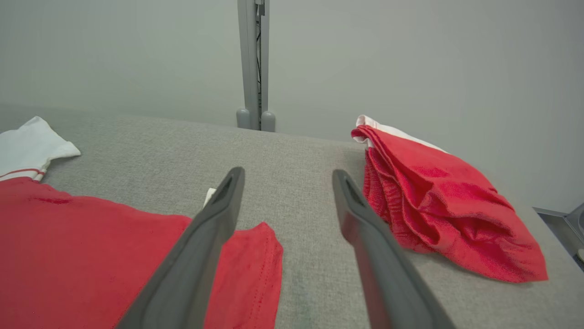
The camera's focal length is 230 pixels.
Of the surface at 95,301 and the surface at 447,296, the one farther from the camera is the surface at 447,296.
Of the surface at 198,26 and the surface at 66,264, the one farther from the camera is the surface at 198,26.
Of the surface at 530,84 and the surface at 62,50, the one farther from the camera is the surface at 62,50.
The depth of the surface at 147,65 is 57 cm.
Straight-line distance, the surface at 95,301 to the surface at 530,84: 78 cm.
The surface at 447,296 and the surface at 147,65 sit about 73 cm from each other.
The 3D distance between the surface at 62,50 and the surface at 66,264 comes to 72 cm.
